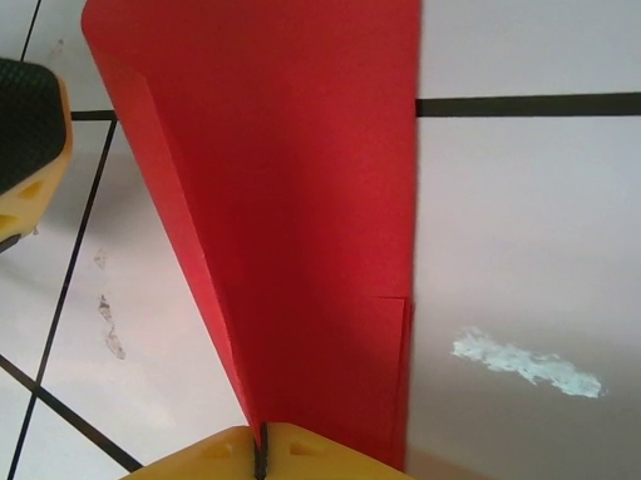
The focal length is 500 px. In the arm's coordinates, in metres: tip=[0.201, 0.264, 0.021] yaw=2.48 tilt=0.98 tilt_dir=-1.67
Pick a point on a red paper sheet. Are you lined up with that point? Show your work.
Red paper sheet: pixel (290, 179)
Going straight down, the gripper lands at: (301, 451)
Error right in the image: about 0.004 m
Error up in the image: about 0.060 m
Image right, in the arm's axes = (cos(yaw), sin(yaw)) = (cos(2.48), sin(2.48)) = (-0.789, 0.614)
Image up, in the arm's axes = (-sin(yaw), cos(yaw)) = (-0.614, -0.789)
Move = error right * image right + error up * image up = 0.004 * (-0.789, 0.614) + 0.060 * (-0.614, -0.789) = (-0.040, -0.045) m
Goal = tip + move = (0.201, 0.264) + (-0.040, -0.045) = (0.161, 0.219) m
Length of the move = sqrt((-0.040)^2 + (-0.045)^2) = 0.060 m
Lined up (within 0.02 m)? 0.060 >= 0.02, so no
